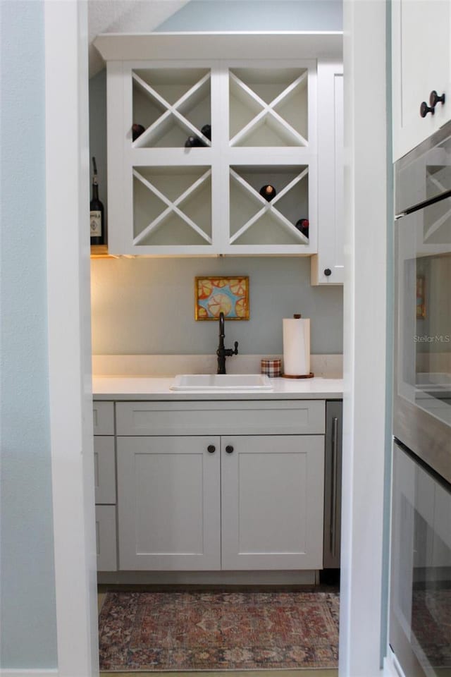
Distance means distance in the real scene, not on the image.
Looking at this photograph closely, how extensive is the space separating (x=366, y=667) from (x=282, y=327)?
1.71 meters

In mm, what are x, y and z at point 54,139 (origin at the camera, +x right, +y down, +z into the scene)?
(-439, -511, 1435)

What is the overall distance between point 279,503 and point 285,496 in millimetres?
39

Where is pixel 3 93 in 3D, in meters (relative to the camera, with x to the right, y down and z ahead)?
(-0.58, -0.63, 1.45)

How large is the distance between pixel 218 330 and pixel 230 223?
555 mm

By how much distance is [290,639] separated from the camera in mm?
2045

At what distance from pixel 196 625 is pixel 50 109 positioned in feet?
6.11

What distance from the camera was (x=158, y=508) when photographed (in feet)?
7.78

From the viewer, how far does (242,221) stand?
2.82 meters

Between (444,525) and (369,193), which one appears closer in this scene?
(444,525)

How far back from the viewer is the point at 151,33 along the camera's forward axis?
248 centimetres

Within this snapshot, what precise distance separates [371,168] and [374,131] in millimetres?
94

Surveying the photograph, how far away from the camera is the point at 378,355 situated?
1.48 meters

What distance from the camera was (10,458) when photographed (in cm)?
151

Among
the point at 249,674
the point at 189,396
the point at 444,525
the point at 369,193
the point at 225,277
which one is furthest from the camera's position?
the point at 225,277

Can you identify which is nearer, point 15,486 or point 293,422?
point 15,486

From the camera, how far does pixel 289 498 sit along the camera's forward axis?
7.80 feet

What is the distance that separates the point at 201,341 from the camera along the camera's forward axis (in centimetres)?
293

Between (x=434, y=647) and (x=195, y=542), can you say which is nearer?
(x=434, y=647)

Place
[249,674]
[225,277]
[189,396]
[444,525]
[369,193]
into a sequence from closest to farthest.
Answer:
[444,525]
[369,193]
[249,674]
[189,396]
[225,277]

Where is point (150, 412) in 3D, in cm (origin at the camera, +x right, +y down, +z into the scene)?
(-32, 32, 237)

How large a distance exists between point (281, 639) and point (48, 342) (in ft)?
4.61

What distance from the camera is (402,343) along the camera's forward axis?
1.39 meters
